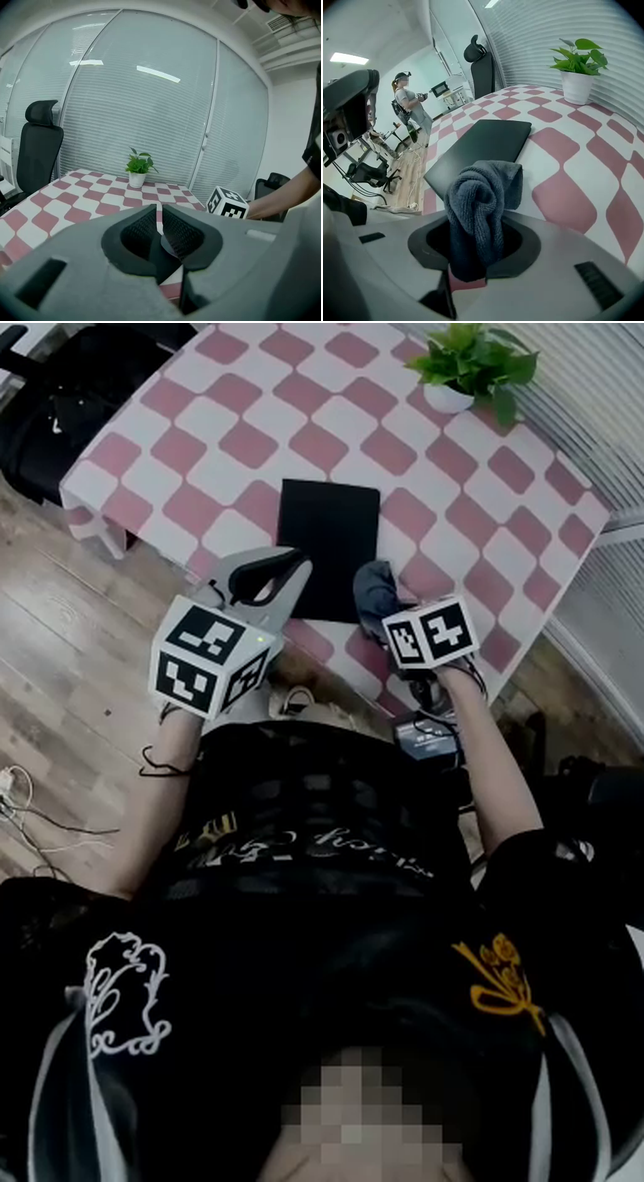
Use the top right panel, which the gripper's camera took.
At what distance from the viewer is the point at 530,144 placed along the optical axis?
0.17 meters

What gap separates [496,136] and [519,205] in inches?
5.28

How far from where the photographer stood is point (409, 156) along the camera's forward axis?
2084 mm

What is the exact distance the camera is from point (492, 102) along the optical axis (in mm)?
383

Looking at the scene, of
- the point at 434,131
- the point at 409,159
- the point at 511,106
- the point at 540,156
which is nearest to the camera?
the point at 540,156

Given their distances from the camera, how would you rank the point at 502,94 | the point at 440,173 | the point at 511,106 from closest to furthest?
the point at 440,173
the point at 511,106
the point at 502,94

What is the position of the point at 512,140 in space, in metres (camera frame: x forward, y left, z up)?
(0.170, -0.054, 0.037)

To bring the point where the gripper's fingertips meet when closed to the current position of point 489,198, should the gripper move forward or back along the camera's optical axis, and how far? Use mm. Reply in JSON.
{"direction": "back", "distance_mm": 27}

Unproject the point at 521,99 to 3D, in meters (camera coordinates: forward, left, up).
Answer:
(0.316, -0.149, 0.232)

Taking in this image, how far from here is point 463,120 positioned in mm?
343

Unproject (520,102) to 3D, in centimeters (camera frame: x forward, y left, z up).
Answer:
(30.3, -13.6, 21.1)

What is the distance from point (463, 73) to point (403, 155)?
273.5 centimetres

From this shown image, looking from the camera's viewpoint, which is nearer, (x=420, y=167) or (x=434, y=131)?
(x=434, y=131)

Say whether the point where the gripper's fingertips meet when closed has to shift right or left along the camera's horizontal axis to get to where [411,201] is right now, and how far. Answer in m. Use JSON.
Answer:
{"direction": "left", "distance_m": 1.045}

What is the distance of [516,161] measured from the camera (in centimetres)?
15.1

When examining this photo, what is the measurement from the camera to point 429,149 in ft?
0.92

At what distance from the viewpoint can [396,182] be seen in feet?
5.11

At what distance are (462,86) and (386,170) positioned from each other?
2.26m

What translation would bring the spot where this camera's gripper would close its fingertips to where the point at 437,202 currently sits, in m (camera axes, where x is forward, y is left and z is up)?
(0.039, 0.062, -0.020)

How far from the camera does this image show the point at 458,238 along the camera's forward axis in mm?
66

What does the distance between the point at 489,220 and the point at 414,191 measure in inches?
64.60

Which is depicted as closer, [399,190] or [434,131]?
[434,131]

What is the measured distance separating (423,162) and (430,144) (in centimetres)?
172.5

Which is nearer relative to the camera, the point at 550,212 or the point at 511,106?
the point at 550,212

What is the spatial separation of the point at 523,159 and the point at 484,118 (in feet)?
0.68

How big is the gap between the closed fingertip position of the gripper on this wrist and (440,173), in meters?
0.10

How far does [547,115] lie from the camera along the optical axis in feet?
0.67
